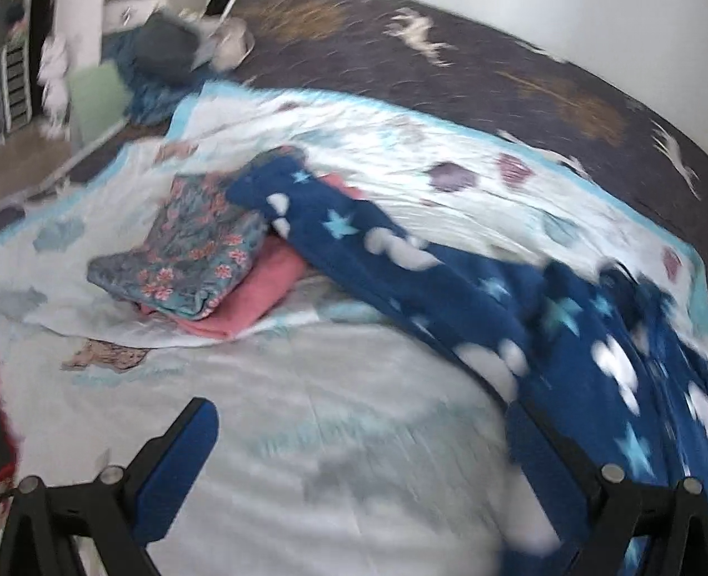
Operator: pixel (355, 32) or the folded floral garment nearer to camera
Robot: the folded floral garment
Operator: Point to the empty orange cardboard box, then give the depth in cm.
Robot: no empty orange cardboard box in this image
